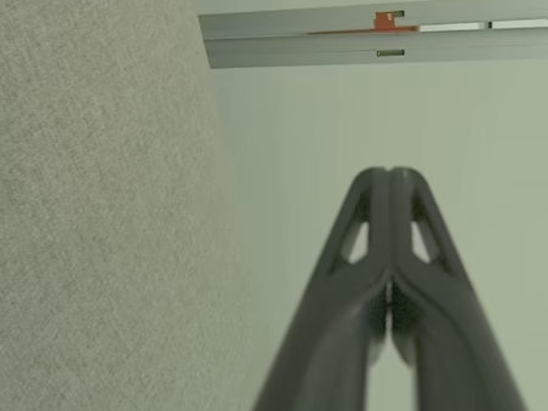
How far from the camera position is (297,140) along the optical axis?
0.80m

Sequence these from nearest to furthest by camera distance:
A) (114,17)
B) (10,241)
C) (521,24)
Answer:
(10,241) < (114,17) < (521,24)

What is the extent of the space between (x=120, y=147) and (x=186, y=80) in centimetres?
9.8

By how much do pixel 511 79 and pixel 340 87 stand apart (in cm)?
21.5

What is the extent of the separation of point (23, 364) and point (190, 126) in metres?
0.19

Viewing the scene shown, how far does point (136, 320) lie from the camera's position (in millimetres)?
311

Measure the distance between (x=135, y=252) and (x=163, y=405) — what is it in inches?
3.57

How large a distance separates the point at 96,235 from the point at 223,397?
0.20 m

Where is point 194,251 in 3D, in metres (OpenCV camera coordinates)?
(-0.048, 0.028, 0.387)

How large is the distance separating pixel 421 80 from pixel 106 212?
20.66 inches

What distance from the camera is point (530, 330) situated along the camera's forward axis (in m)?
0.89

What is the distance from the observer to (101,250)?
28.0 cm

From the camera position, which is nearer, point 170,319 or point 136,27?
point 136,27

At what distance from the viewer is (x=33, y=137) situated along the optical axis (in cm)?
23.4

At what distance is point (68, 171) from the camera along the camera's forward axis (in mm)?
256

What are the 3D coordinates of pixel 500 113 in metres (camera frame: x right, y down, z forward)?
(0.287, -0.117, 0.709)

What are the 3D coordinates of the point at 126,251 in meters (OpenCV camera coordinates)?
(-0.069, 0.021, 0.301)

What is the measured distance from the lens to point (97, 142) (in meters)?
0.28

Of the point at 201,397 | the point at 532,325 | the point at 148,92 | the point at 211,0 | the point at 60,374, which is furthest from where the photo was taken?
the point at 532,325

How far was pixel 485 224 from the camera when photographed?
2.638 ft

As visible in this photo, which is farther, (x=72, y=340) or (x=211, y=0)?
(x=211, y=0)

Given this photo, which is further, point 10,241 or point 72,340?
point 72,340

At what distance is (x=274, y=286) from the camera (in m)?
0.94
